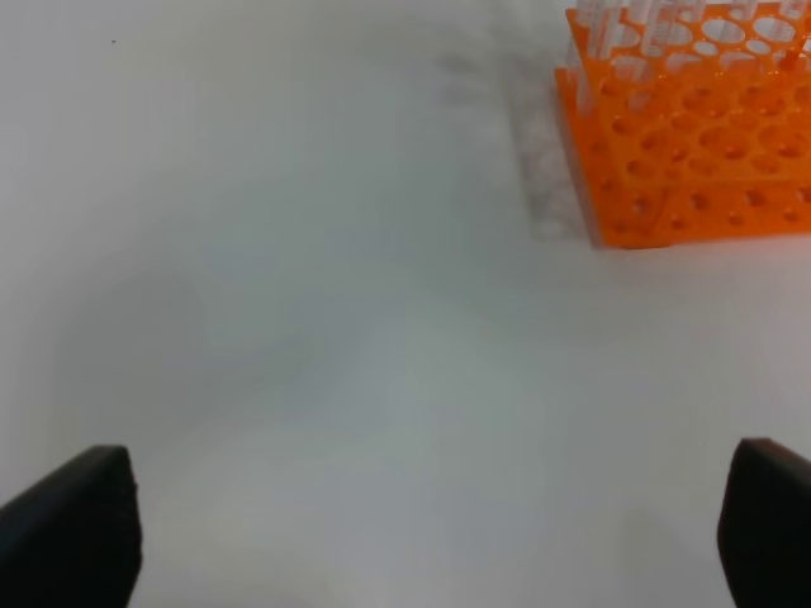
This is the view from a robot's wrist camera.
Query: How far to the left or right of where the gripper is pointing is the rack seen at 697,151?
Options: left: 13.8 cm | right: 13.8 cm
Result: right: 13.8 cm
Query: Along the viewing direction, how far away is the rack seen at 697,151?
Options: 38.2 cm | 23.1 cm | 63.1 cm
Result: 38.2 cm
